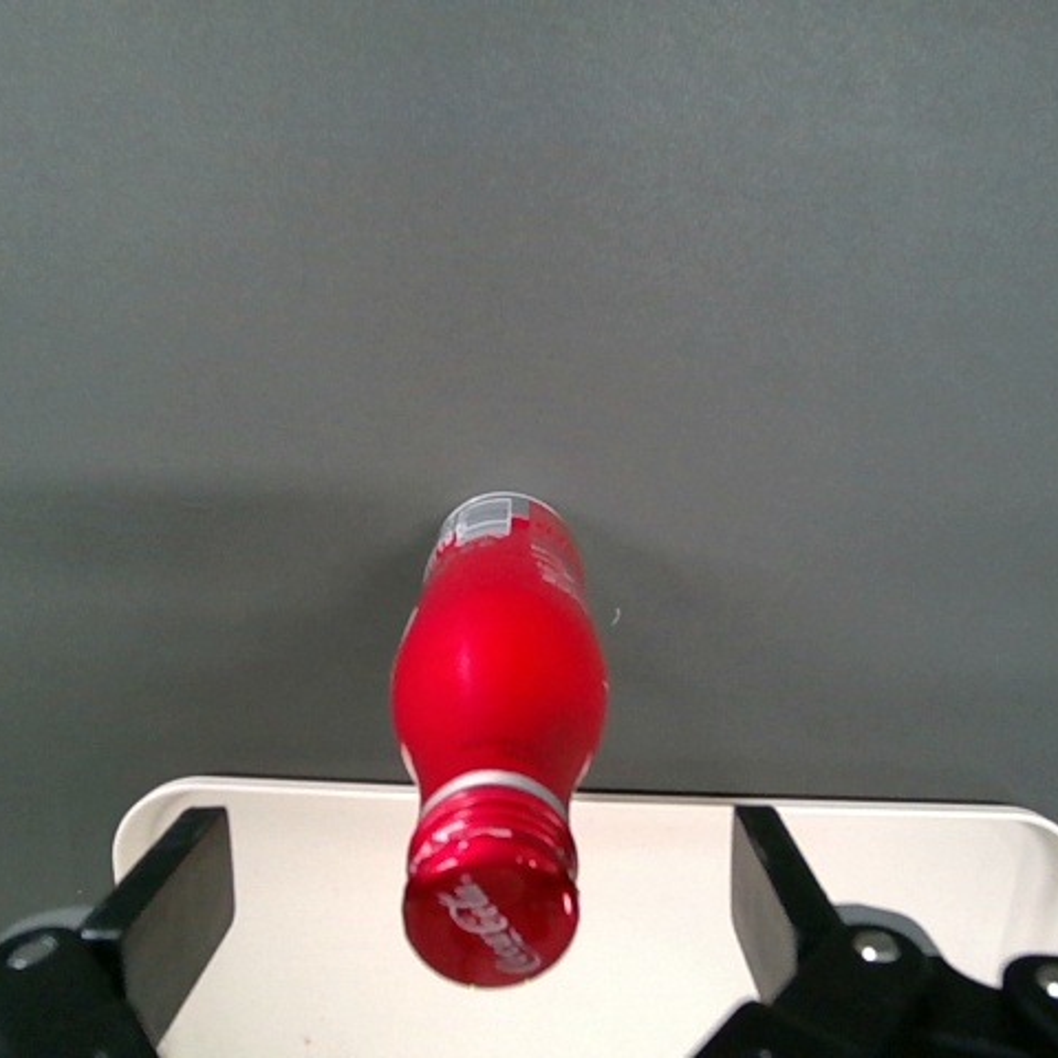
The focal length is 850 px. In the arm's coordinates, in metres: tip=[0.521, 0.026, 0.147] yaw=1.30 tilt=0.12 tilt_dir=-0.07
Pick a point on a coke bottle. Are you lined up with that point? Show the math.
Coke bottle: at (499, 671)
Going straight down, the gripper lands at: (472, 822)
Error right in the picture ≈ 0.006 m
Error up in the picture ≈ 0.020 m
Picture right, in the arm's axes = (cos(yaw), sin(yaw)) = (cos(1.30), sin(1.30)) = (0.267, 0.964)
Picture up, in the arm's axes = (-sin(yaw), cos(yaw)) = (-0.964, 0.267)
Move = error right × picture right + error up × picture up = 0.006 × (0.267, 0.964) + 0.020 × (-0.964, 0.267) = (-0.018, 0.011) m
Goal = tip + move = (0.521, 0.026) + (-0.018, 0.011) = (0.503, 0.037) m
Distance to move = √((-0.018)² + 0.011²) = 0.021 m
Lined up (within 0.02 m)? 0.021 ≥ 0.02, so no
